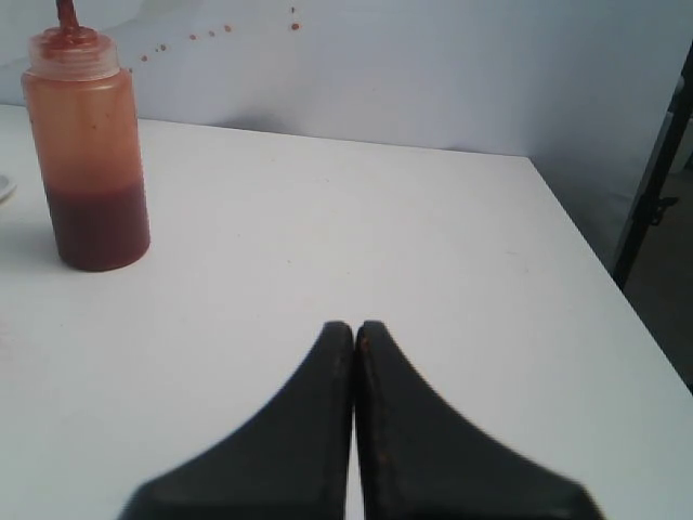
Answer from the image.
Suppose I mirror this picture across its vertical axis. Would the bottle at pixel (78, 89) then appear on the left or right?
right
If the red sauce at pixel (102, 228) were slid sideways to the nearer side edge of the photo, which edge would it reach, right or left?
left
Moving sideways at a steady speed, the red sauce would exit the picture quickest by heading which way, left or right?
left
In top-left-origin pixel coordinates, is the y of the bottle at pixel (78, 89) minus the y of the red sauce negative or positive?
negative
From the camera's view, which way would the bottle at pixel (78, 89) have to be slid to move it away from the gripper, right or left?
left
